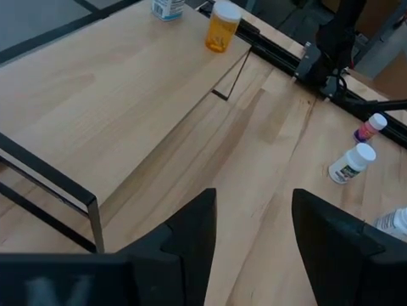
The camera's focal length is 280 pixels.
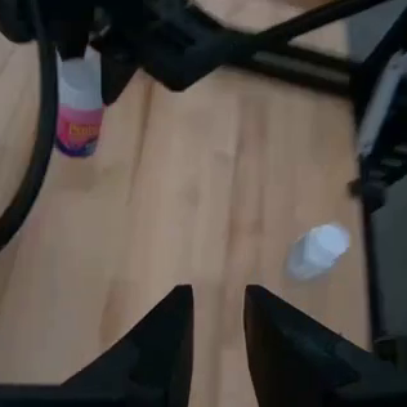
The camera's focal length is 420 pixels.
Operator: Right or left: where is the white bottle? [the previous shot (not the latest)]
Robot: Right
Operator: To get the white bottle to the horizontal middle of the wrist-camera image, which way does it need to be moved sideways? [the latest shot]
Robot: Left
